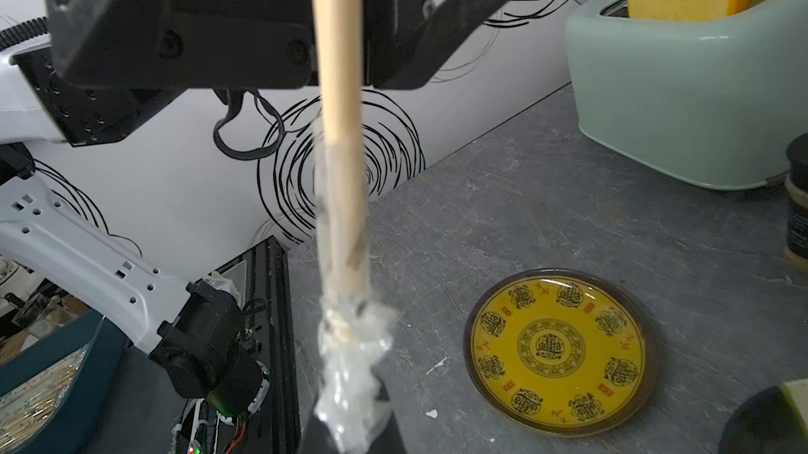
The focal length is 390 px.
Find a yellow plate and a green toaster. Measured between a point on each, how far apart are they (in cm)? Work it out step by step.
Yellow plate: pixel (557, 337), depth ≈ 35.1 cm
Green toaster: pixel (699, 97), depth ≈ 34.1 cm
Offset in the image plane ≈ 23.4 cm
Depth offset = 35.1 - 34.1 = 1.0 cm
Straight-line distance = √(offset in the image plane² + depth offset²) = √(23.4² + 1.0²) = 23.4 cm
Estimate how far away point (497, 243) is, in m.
0.47
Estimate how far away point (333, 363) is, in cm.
6.8
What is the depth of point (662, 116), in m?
0.38
